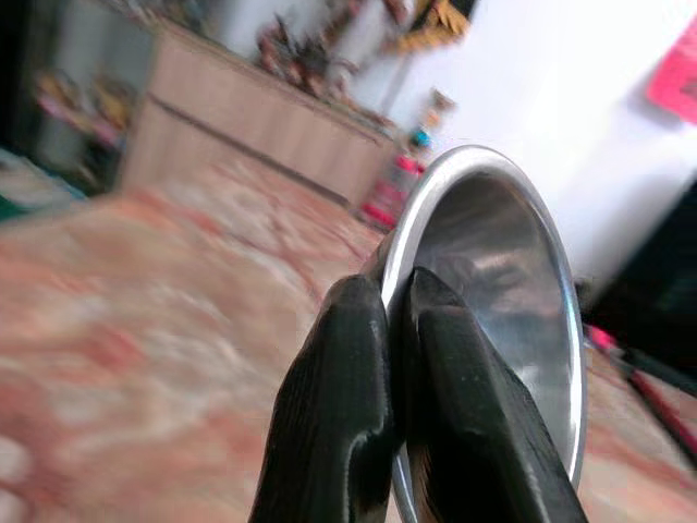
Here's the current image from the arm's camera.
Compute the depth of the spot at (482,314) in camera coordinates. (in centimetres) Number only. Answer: 16.7
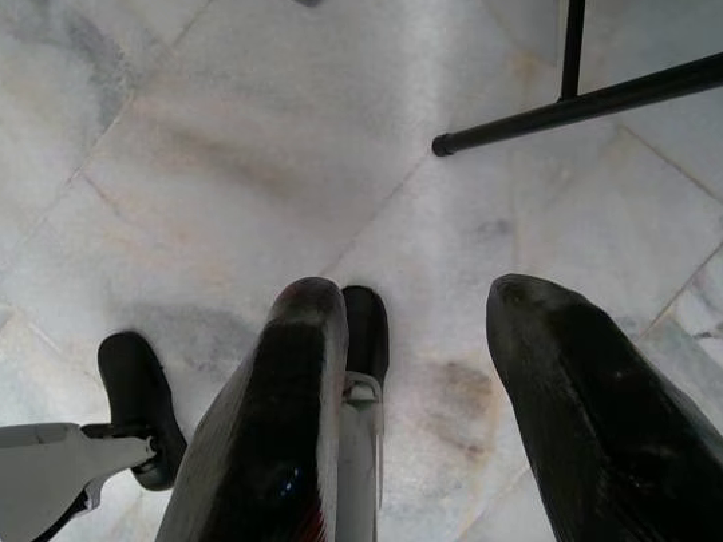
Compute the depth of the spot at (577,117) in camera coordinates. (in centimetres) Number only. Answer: 43.5
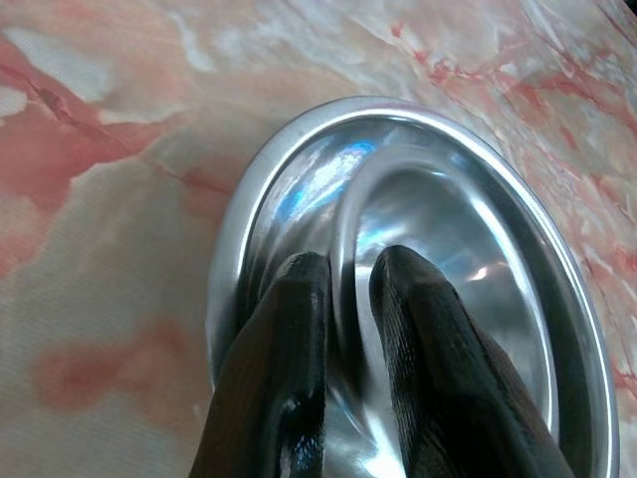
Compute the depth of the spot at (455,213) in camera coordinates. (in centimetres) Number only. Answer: 16.8
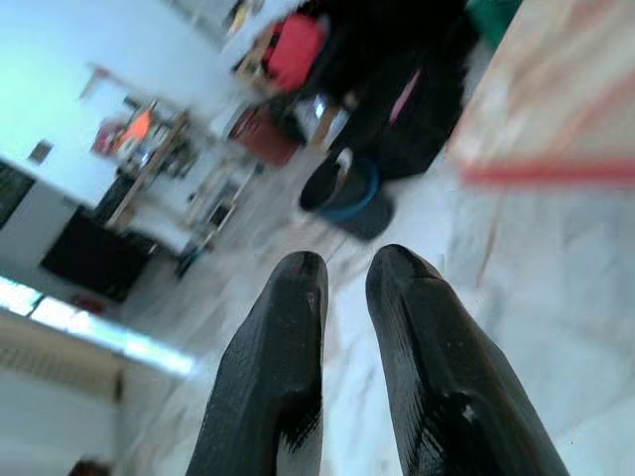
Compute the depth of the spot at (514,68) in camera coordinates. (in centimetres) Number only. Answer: 23.6
